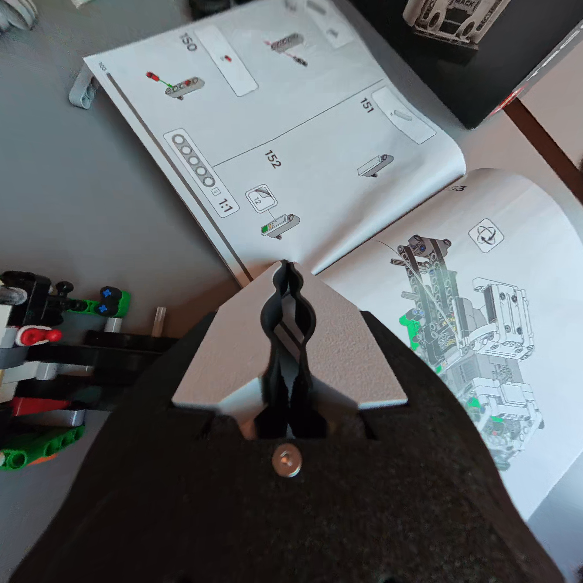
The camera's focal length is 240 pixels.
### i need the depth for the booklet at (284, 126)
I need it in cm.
17.1 centimetres.

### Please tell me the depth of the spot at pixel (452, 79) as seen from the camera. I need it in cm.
18.1 centimetres.

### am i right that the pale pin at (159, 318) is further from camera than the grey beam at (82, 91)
No.

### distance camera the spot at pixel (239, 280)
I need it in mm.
149 millimetres.

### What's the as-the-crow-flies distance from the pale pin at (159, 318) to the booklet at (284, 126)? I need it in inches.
6.0 inches.

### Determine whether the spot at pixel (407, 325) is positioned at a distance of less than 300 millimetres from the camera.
Yes.

